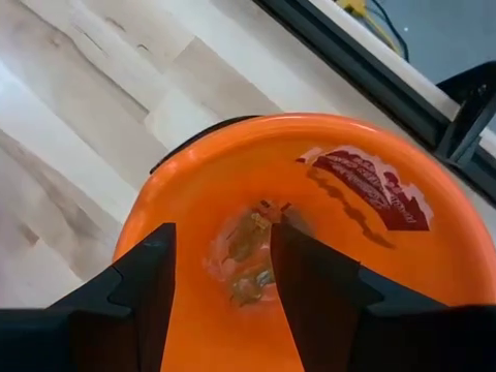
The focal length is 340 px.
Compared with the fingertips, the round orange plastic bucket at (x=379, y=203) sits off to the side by 86 mm to the right.
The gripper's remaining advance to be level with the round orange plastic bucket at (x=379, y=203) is 70 mm.
